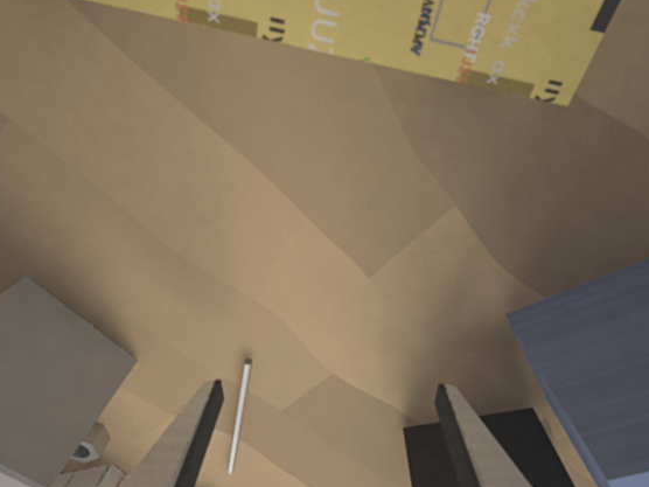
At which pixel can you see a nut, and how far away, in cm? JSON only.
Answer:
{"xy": [92, 443], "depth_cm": 13.7}

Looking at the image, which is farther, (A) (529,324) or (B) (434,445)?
(B) (434,445)

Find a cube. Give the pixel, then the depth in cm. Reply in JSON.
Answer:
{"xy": [627, 383], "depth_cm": 7.3}

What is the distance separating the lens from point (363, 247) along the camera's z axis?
0.096 meters

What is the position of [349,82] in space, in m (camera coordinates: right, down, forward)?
(0.006, -0.036, 0.077)

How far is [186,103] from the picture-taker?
8.1cm

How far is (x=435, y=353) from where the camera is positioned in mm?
114

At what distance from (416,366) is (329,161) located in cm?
7.7

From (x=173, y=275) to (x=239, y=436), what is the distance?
0.079 meters

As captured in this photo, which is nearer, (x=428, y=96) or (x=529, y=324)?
(x=428, y=96)

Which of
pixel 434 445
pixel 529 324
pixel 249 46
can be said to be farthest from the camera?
pixel 434 445

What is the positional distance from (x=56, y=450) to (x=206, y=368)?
45 millimetres

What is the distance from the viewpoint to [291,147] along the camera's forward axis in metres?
0.084

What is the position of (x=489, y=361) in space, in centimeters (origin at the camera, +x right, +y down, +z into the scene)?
(5.6, 4.0, 11.4)

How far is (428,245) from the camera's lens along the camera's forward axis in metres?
0.095

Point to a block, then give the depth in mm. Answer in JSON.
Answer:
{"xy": [523, 450], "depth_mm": 113}

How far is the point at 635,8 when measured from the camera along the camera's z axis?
0.221ft

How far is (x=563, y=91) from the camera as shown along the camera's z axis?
0.061m

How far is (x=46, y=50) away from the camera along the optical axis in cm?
7.7
